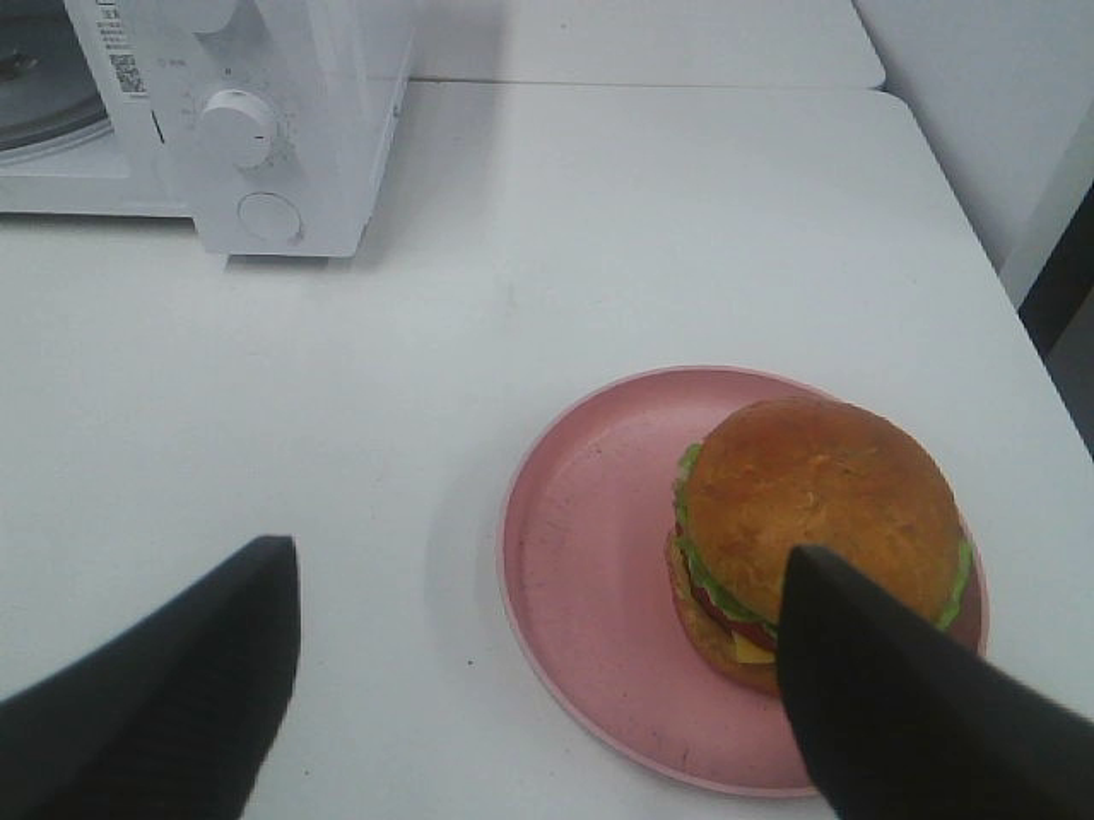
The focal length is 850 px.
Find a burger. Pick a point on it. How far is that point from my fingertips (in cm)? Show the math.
Where the fingertips would meet: pixel (549, 601), depth ≈ 12.0 cm
Burger: pixel (817, 520), depth ≈ 28.2 cm
Forward = object depth - fingertip depth = 28.2 - 12.0 = 16.2 cm
Right of the fingertips ≈ 8.8 cm
Down from the fingertips ≈ 1.5 cm
Distance = √(forward² + right² + down²) = √(16.2² + 8.8² + 1.5²) = 18.5 cm
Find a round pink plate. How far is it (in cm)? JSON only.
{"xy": [599, 564], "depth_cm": 38.9}
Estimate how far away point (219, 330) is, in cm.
50.2
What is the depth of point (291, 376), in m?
0.477
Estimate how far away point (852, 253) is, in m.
0.553
